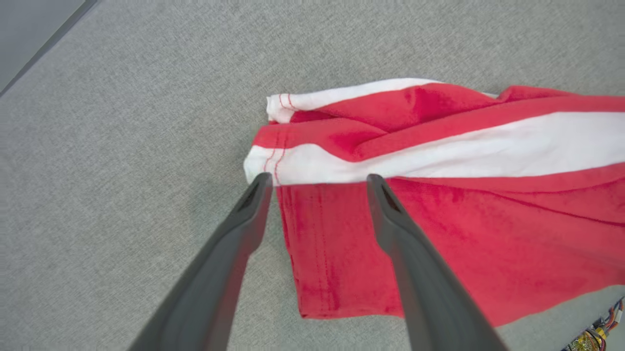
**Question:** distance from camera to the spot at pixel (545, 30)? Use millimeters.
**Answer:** 161mm.

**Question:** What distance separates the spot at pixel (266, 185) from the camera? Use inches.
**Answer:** 3.8in.

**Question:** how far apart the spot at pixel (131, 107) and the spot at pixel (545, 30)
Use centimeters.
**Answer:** 28.9cm.

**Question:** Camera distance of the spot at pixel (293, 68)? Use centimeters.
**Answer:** 15.2cm.

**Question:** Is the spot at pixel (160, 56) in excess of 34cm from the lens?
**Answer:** No.

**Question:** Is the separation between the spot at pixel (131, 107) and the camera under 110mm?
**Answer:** No.

